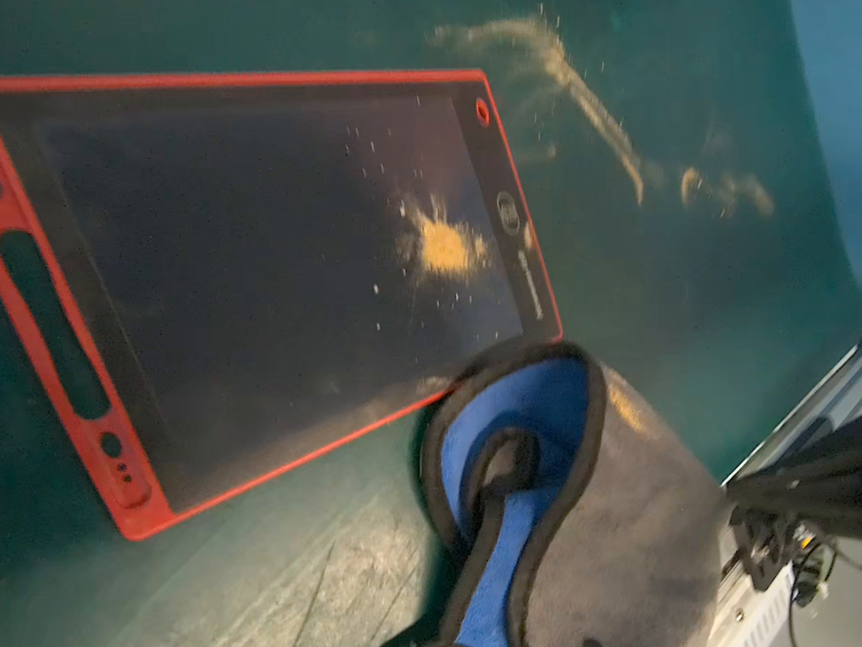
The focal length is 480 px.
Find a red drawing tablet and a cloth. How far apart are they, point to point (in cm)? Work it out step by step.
Red drawing tablet: pixel (237, 273), depth ≈ 18.8 cm
Cloth: pixel (622, 509), depth ≈ 23.5 cm
Gap across the image ≈ 19.1 cm
Depth gap = 23.5 − 18.8 = 4.7 cm
Total distance = √(gap across the image² + depth gap²) = √(19.1² + 4.7²) = 19.7 cm
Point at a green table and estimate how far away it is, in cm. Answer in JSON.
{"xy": [45, 620], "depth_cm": 15.1}
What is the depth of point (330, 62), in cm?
21.5
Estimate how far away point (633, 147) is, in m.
0.340
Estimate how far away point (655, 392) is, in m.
0.336
